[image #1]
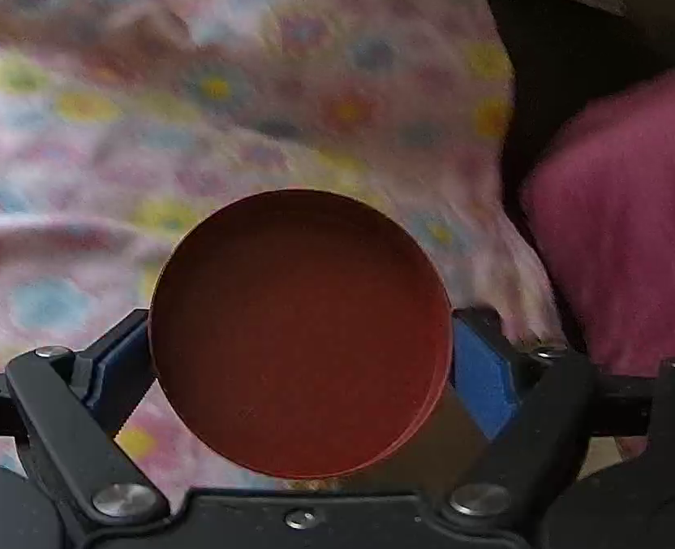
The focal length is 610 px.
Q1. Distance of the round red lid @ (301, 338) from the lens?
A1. Maybe 5.7 inches.

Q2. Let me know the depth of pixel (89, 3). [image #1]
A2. Somewhere near 19.9 inches.

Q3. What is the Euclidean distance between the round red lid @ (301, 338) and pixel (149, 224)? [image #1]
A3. About 11.9 inches apart.

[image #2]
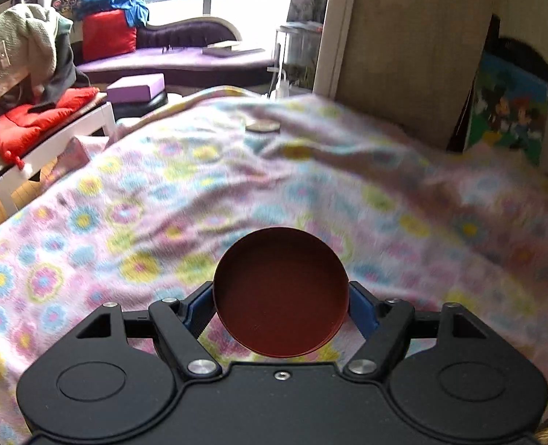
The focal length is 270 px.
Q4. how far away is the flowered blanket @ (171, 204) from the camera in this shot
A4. The camera is 15.3 inches from the flowered blanket @ (171, 204).

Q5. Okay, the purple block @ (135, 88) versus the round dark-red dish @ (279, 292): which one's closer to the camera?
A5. Closer: the round dark-red dish

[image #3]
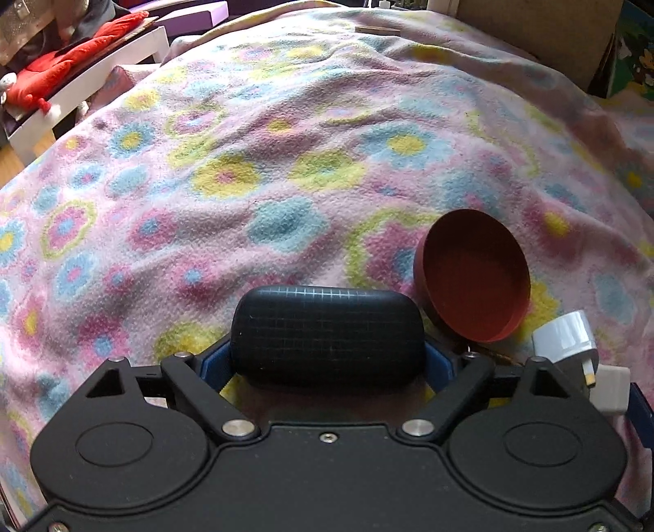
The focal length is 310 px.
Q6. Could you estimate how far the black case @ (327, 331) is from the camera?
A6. Estimated at 4.7 inches.

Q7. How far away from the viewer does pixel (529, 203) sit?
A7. Roughly 7.1 inches from the viewpoint.

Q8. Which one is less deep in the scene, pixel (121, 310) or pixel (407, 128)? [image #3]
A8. That's pixel (121, 310).

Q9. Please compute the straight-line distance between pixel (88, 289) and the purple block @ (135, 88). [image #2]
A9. Roughly 35.4 inches.

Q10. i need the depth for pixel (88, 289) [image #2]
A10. Maybe 10.9 inches.

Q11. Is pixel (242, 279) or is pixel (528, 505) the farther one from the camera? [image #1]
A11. The farther one is pixel (242, 279).

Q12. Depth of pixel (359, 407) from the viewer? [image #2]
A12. Roughly 1.9 inches from the viewpoint.

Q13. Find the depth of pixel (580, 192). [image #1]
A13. That's 22.1 inches.

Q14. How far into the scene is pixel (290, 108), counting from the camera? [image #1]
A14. Roughly 22.0 inches.

